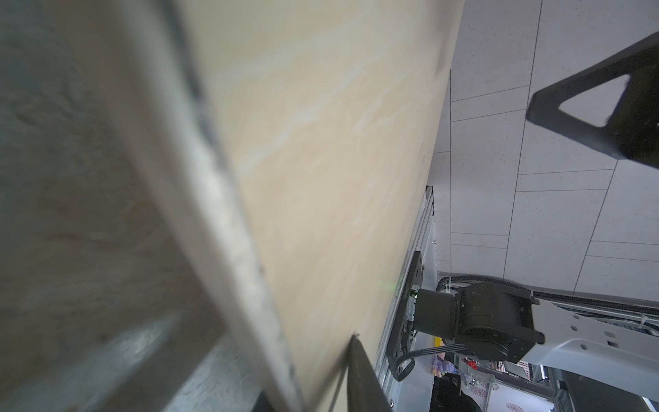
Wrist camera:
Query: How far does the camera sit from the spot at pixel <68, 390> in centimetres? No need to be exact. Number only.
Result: 6
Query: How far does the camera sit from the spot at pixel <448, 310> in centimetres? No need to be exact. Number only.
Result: 34
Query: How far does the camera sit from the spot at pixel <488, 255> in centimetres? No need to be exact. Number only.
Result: 61
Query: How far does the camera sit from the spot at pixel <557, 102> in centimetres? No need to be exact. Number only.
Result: 16
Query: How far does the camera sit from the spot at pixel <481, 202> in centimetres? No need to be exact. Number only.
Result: 54
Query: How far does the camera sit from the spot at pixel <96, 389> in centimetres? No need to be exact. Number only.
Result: 6
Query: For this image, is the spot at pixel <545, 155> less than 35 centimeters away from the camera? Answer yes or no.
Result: no
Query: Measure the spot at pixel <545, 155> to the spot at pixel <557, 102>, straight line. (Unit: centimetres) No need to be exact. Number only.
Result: 39
